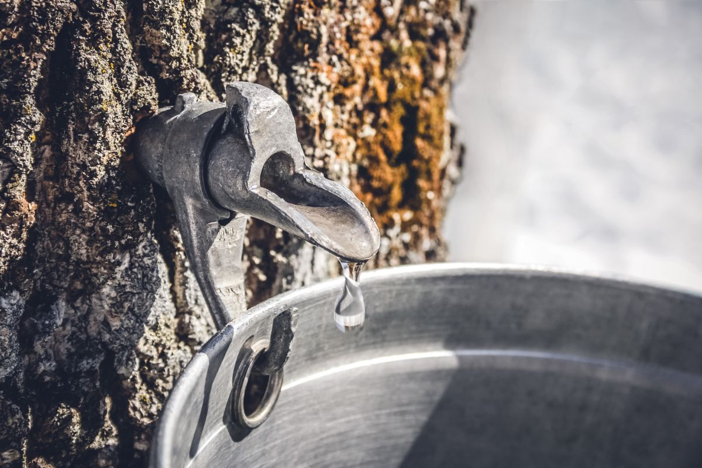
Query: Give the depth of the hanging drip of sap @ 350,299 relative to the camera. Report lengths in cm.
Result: The depth is 21.5 centimeters.
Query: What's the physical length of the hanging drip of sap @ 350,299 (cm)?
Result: I'd put the hanging drip of sap @ 350,299 at 1.6 centimeters.
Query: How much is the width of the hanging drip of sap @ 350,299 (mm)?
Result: Probably around 6 millimeters.
